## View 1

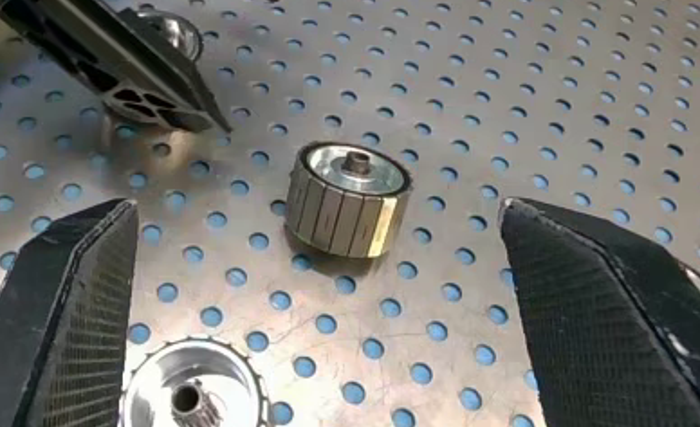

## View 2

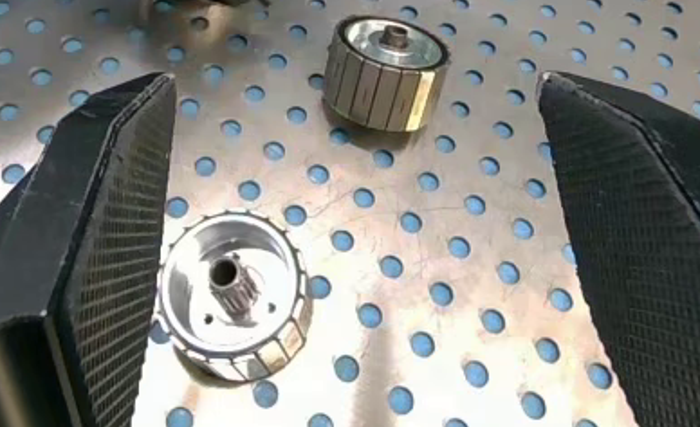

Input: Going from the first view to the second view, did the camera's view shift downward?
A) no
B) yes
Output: B
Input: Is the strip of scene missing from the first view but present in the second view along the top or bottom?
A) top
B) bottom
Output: B
